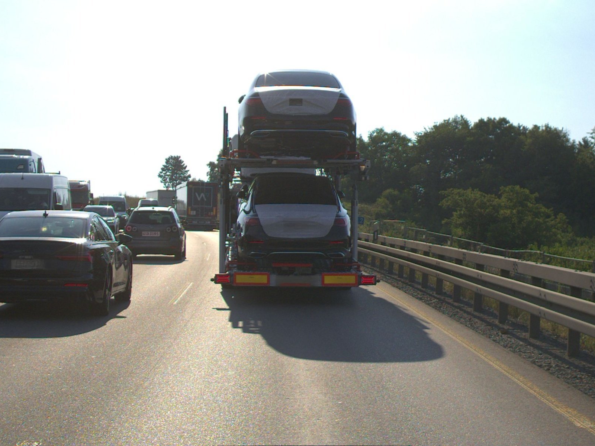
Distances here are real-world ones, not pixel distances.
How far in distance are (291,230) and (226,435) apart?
1090 cm

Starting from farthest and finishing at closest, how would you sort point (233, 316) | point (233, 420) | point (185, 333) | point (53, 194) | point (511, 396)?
point (53, 194)
point (233, 316)
point (185, 333)
point (511, 396)
point (233, 420)

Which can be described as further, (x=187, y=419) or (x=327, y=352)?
(x=327, y=352)

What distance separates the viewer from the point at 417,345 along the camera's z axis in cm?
1435

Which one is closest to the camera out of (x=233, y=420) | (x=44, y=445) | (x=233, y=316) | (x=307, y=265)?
(x=44, y=445)

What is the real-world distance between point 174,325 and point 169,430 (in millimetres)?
7796

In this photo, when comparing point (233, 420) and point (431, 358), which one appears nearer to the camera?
point (233, 420)

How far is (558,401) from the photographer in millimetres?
10218

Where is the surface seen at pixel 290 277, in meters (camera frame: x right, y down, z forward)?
(-0.12, 0.90, 21.07)

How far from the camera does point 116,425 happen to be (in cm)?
876

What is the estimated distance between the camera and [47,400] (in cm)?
1001

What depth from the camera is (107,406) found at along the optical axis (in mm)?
9633

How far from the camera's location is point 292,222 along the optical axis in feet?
63.2

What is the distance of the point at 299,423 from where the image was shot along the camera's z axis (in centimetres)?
905

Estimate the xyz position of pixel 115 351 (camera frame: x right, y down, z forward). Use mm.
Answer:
(-1912, 1339, 13425)

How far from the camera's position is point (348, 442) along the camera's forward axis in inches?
327

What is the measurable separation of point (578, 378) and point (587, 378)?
83 millimetres

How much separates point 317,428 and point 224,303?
36.1 feet

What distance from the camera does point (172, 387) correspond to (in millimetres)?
10895

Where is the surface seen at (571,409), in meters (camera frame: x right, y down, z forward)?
(2.12, 1.43, 9.84)

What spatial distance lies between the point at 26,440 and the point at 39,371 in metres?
3.38

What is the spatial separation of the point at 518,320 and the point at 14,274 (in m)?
6.86
